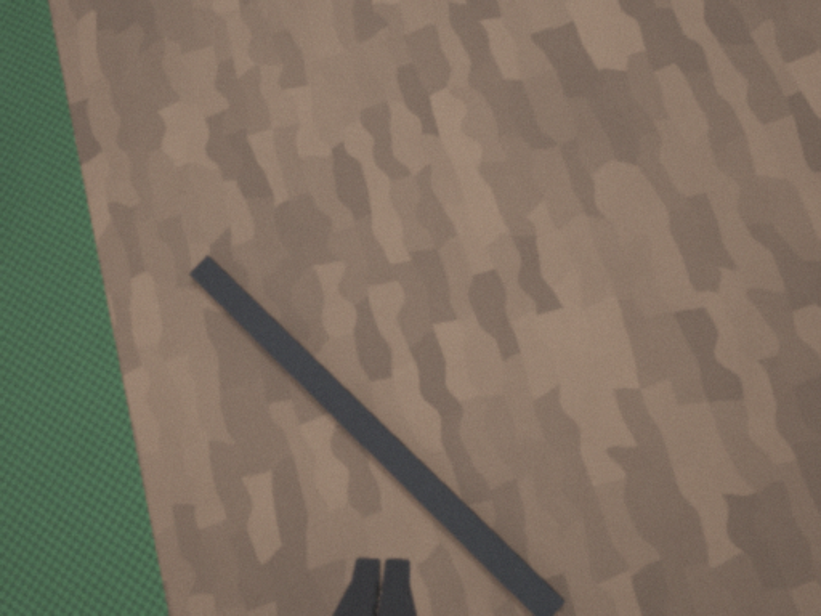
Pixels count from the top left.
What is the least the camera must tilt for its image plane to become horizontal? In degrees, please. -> 12
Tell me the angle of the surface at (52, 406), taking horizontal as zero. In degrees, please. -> 0
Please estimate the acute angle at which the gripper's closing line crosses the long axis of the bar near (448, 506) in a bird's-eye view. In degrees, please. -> 42
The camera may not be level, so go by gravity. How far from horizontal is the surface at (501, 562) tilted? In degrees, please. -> 0
